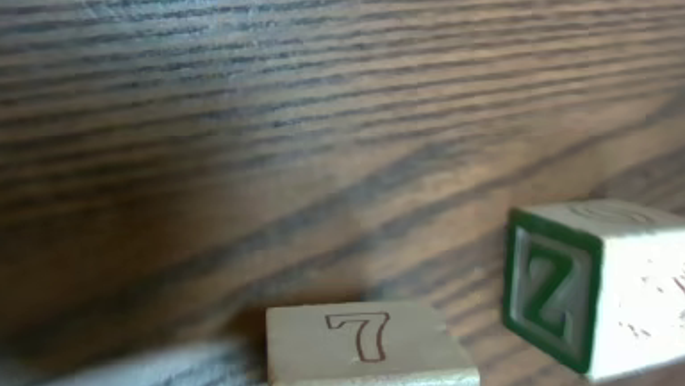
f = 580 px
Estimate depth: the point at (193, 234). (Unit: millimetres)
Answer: Approximately 109 millimetres.
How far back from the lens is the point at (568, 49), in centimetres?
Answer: Approximately 13.2 centimetres.
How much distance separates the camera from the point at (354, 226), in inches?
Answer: Approximately 4.7 inches.
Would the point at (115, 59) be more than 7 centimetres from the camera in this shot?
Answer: Yes.
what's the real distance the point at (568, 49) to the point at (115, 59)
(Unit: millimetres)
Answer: Approximately 95 millimetres.
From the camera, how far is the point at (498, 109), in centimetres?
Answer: Approximately 12.8 centimetres.
